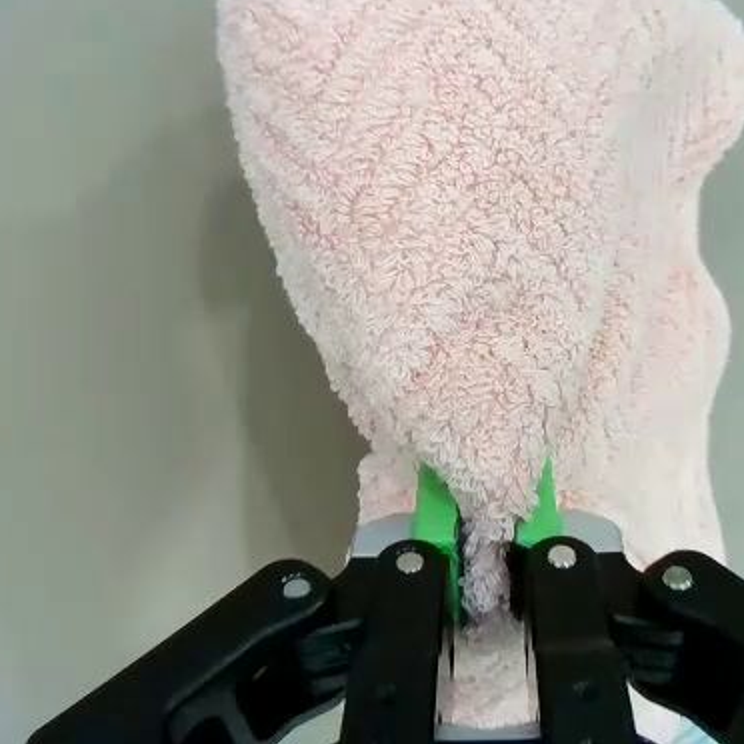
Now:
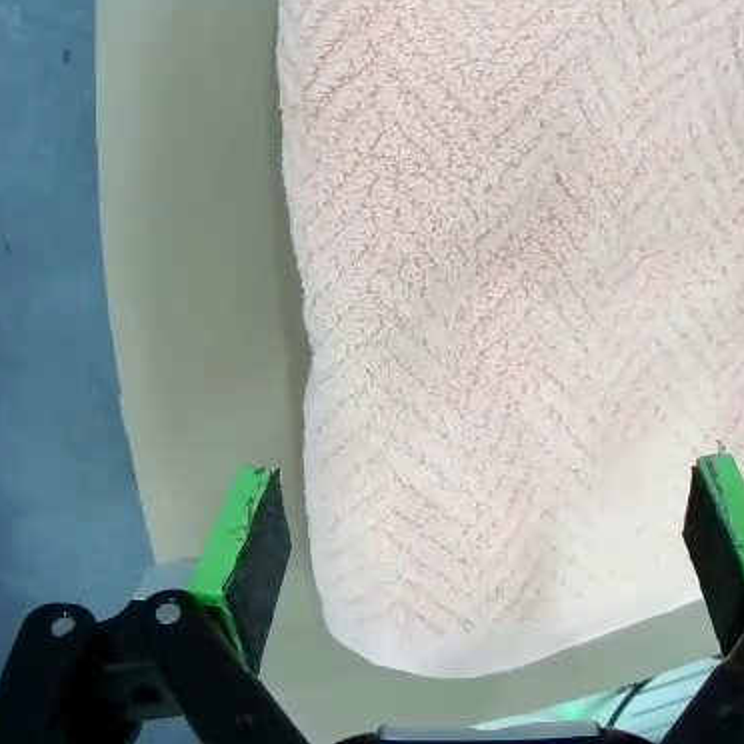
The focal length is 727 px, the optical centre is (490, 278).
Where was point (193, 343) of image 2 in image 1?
out of view
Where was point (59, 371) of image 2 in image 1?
out of view
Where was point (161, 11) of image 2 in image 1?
out of view
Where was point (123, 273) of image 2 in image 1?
out of view
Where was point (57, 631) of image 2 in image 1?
on the gripper
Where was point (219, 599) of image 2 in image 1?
on the gripper
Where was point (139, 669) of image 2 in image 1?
on the gripper
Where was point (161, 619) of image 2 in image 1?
on the gripper
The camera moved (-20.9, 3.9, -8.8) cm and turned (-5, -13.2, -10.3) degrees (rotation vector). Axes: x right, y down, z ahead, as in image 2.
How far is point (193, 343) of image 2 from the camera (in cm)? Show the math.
In image 1: out of view, so can't triangulate
Depth ≈ 24.1 cm
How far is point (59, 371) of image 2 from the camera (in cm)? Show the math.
In image 1: out of view, so can't triangulate
Depth ≈ 94.1 cm
